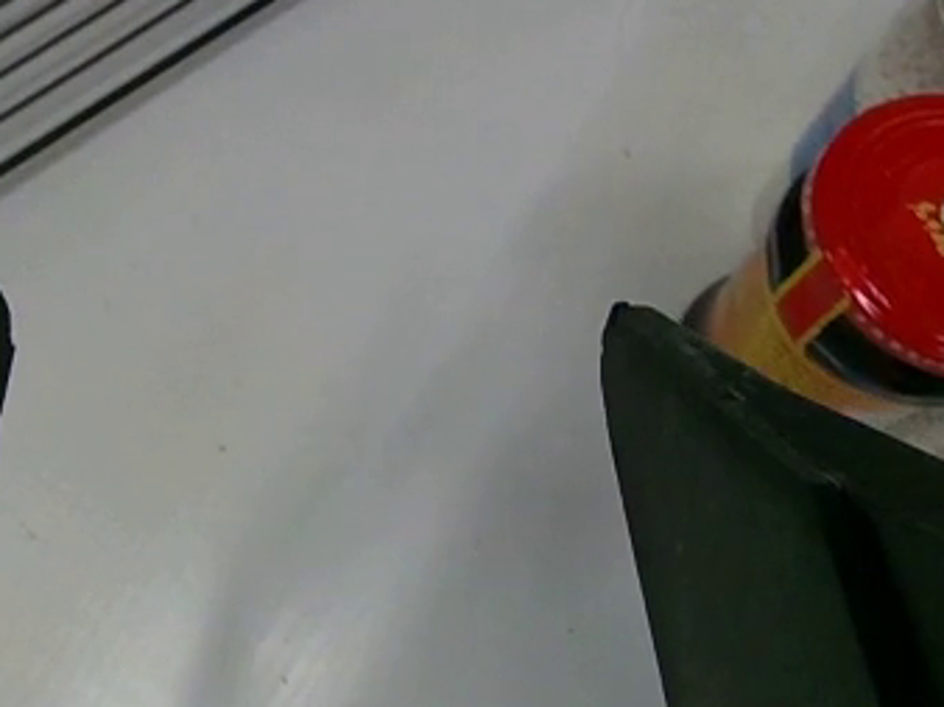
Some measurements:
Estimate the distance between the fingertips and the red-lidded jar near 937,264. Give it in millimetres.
Roughly 155 mm.
